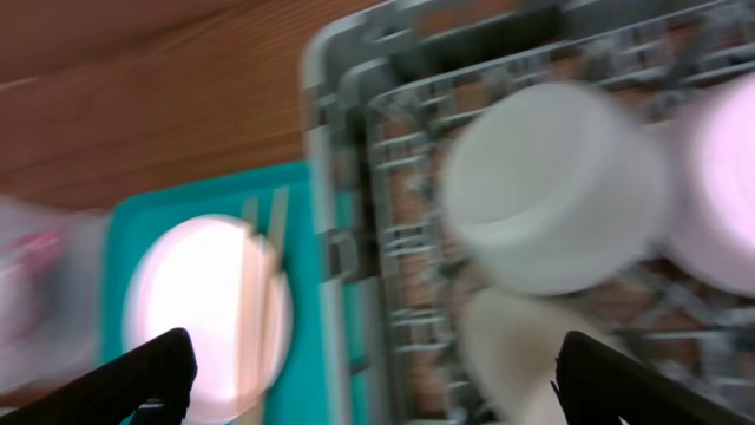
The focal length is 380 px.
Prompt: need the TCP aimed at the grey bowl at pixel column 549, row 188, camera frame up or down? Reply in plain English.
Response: Move up in the image.

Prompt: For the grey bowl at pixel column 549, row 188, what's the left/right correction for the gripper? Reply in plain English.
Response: 3.0 inches right to line up with the grey bowl at pixel column 549, row 188.

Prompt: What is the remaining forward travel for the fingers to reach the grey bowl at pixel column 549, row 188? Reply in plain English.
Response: About 3.3 inches, forward only.

